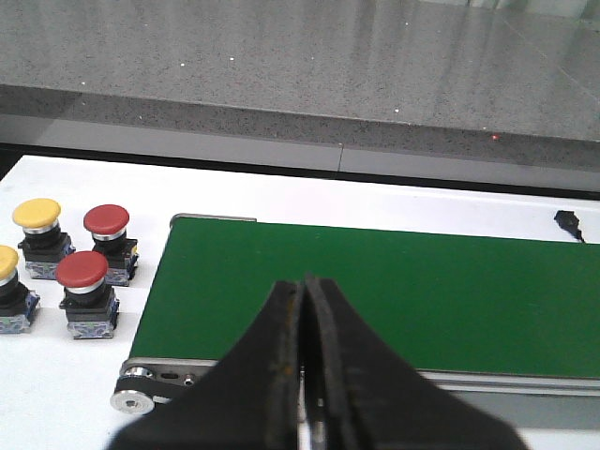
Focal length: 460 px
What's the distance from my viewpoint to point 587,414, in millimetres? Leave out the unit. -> 368
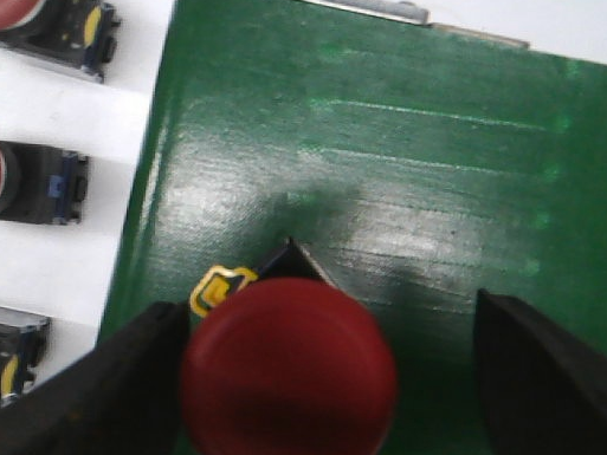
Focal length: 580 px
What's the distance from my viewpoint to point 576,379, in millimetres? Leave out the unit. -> 85
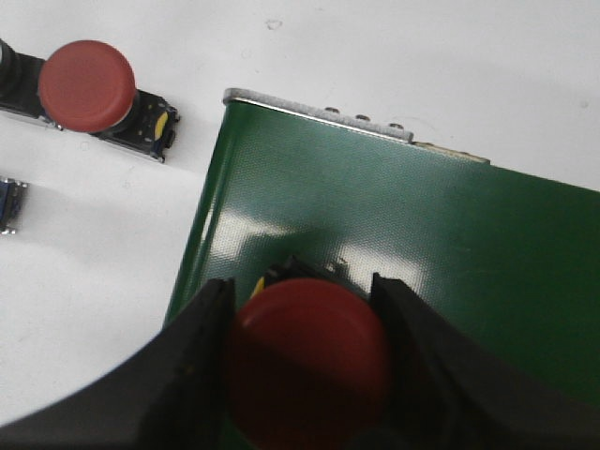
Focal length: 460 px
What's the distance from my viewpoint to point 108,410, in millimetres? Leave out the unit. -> 65
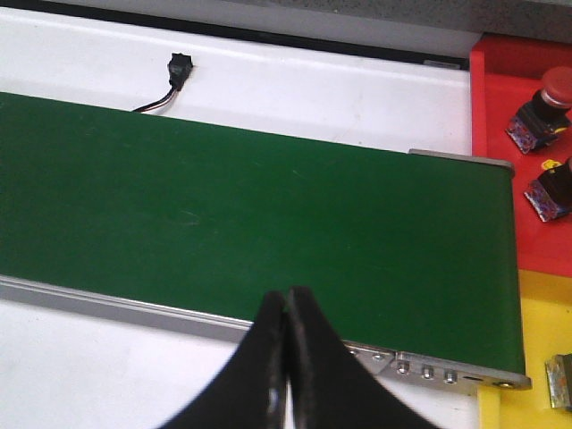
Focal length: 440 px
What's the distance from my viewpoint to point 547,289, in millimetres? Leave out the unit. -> 338
